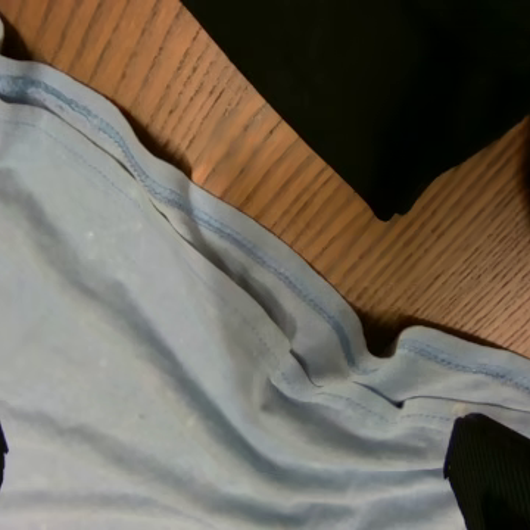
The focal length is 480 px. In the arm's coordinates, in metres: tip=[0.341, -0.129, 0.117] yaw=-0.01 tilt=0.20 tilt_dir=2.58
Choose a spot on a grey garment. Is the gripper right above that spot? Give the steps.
Grey garment: pixel (9, 273)
Where the gripper would land: (275, 255)
Gap right in the picture ~ -0.133 m
Gap up in the picture ~ -0.018 m
Picture right, in the arm's axes = (cos(yaw), sin(yaw)) = (cos(-0.01), sin(-0.01)) = (1.000, -0.010)
Picture up, in the arm's axes = (-sin(yaw), cos(yaw)) = (0.010, 1.000)
Move = gap right * picture right + gap up * picture up = -0.133 * (1.000, -0.010) + (-0.018) * (0.010, 1.000) = (-0.133, -0.017) m
New position = tip + move = (0.341, -0.129) + (-0.133, -0.017) = (0.208, -0.146) m
Length of the move = sqrt((-0.133)**2 + (-0.017)**2) = 0.134 m
Lined up (within 0.02 m)? 0.134 >= 0.02, so no
